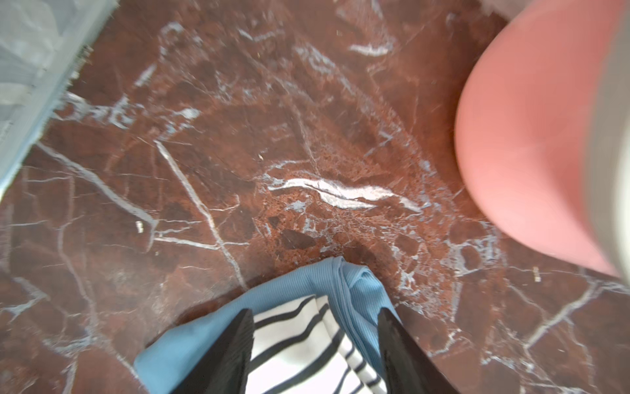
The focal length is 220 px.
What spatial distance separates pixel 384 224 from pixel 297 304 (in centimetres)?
9.0

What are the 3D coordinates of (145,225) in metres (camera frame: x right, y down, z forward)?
(-0.132, 0.022, 0.173)

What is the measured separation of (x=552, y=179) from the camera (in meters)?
0.101

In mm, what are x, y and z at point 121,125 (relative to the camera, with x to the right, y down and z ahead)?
(-151, -51, 173)

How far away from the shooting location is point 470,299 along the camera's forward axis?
183mm

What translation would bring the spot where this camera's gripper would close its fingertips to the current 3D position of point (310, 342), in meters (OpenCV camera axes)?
(-0.002, 0.028, 0.031)

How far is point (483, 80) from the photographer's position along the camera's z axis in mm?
142

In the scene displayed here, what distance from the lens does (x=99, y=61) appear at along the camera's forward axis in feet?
0.565

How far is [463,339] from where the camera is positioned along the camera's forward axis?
0.183 meters

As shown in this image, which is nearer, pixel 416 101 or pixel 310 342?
pixel 310 342

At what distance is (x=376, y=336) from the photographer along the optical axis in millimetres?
150

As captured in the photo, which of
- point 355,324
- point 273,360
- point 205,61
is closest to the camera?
point 273,360

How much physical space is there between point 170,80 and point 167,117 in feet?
0.090

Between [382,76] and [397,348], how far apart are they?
0.584 feet

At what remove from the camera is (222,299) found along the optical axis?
0.175 meters

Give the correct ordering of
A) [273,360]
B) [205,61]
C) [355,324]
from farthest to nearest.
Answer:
1. [205,61]
2. [355,324]
3. [273,360]

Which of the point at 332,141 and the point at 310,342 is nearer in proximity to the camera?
the point at 310,342

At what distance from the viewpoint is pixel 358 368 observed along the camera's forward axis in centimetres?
13.2

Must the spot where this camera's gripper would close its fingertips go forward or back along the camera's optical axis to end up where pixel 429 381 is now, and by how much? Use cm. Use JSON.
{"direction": "back", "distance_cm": 3.5}

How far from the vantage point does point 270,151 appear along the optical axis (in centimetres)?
17.7

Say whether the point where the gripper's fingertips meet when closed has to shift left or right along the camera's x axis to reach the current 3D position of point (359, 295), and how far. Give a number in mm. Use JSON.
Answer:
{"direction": "right", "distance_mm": 33}

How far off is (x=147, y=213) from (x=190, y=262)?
0.049m

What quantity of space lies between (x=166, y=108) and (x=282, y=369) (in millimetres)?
191

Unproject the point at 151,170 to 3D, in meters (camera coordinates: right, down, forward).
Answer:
(-0.127, -0.019, 0.173)

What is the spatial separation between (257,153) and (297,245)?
0.248 feet

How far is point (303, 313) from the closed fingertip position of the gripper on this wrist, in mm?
49

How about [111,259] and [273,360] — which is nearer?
[273,360]
